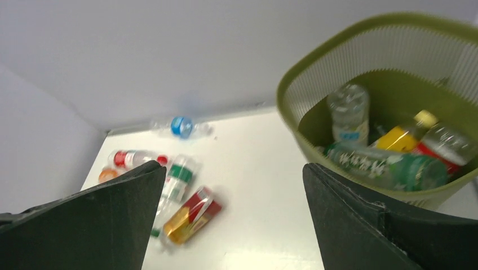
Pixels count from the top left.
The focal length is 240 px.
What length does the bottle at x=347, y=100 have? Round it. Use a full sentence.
Taking its longest dimension, the bottle at x=347, y=100 measures about 10 centimetres.

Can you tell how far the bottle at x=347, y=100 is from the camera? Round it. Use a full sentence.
The camera sees the bottle at x=347, y=100 at a depth of 41 centimetres.

